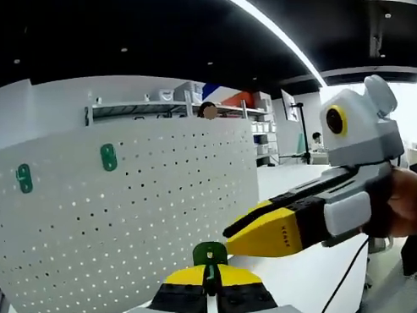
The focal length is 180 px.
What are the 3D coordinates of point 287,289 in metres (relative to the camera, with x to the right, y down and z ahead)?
(0.166, 0.268, 0.267)

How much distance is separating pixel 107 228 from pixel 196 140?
0.25 metres

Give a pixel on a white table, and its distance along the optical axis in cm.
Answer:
[309, 272], 30.1 cm

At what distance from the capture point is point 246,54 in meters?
3.09

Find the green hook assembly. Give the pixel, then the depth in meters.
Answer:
[209,257], 0.111 meters

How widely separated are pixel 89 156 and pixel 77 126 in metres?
2.61

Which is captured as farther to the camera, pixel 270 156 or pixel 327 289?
pixel 270 156

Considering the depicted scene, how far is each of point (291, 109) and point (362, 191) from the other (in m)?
2.20

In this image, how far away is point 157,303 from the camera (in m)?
0.05

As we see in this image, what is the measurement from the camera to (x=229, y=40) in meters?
2.58

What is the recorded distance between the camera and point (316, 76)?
141.88 inches

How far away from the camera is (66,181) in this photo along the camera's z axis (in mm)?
211

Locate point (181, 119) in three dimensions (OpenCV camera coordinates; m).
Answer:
(-0.055, -0.076, 0.361)

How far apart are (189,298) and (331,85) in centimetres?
633.4

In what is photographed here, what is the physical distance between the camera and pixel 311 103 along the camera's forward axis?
4.91 m

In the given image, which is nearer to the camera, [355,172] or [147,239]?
[355,172]

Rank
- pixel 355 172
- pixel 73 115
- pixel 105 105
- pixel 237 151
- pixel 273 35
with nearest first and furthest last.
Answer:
pixel 355 172
pixel 237 151
pixel 105 105
pixel 73 115
pixel 273 35

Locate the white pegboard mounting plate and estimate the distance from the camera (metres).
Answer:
[105,225], 0.247 metres

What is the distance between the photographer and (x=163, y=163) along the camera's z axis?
327mm

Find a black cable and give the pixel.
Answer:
(339, 287)

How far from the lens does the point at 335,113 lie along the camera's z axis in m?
0.12
